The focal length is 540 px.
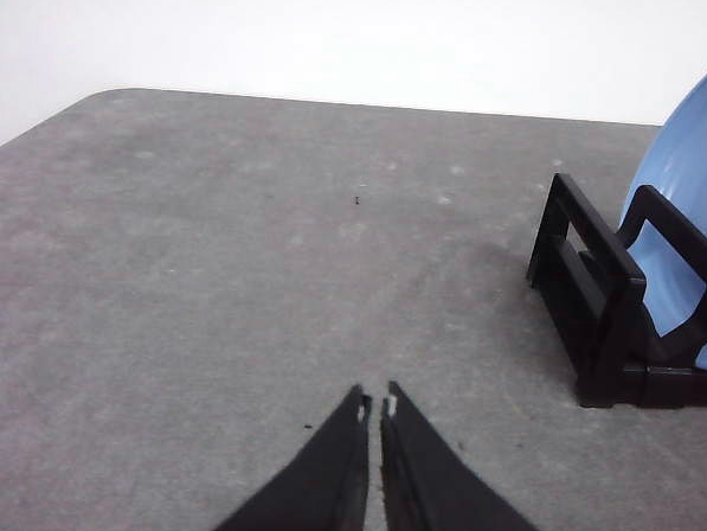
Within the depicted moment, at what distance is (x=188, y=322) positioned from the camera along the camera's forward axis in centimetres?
32.1

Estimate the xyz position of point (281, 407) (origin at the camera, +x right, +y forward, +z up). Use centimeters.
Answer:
(-3.6, 26.8, -7.0)

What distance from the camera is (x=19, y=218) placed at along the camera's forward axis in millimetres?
419

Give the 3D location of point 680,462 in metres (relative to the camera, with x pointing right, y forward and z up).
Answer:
(0.153, 0.246, -0.092)

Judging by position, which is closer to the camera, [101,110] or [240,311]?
[240,311]

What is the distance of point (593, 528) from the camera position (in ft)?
0.716

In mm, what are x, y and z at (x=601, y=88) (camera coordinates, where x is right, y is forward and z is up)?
(308, 663, 220)

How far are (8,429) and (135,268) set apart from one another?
136 mm

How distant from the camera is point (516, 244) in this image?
1.357 ft

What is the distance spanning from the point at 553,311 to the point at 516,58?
1.422ft

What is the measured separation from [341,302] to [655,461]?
189 mm

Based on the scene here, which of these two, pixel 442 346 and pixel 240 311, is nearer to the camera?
pixel 442 346

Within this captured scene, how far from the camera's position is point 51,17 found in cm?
67.9

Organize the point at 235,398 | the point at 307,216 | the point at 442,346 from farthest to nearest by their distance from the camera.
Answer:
1. the point at 307,216
2. the point at 442,346
3. the point at 235,398

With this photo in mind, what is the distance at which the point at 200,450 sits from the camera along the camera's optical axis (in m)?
0.245

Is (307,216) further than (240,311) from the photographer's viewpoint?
Yes

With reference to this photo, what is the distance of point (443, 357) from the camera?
30.2 centimetres

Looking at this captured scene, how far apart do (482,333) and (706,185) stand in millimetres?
174

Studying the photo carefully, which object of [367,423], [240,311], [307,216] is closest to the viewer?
[367,423]

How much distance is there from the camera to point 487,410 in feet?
0.886

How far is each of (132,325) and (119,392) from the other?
5.4cm

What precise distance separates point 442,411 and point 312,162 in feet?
1.079

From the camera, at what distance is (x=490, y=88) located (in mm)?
676
